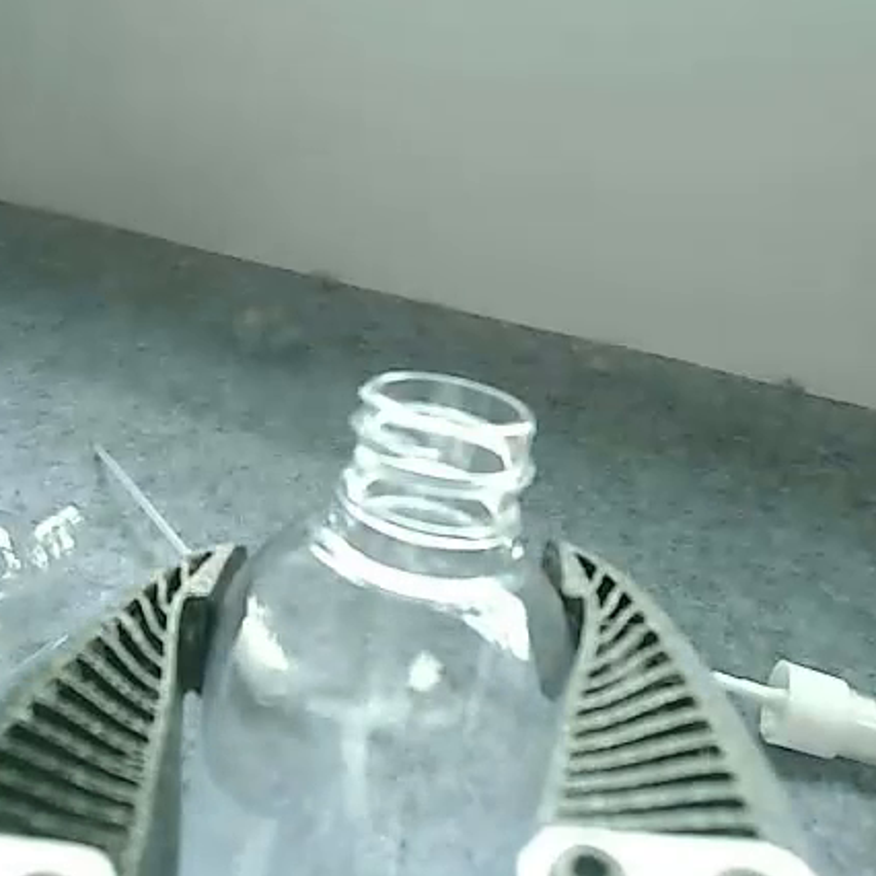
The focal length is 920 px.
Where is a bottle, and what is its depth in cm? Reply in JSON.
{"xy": [387, 665], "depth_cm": 9.9}
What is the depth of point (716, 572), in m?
0.329
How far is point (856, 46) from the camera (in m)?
0.376
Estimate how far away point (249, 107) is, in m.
0.516
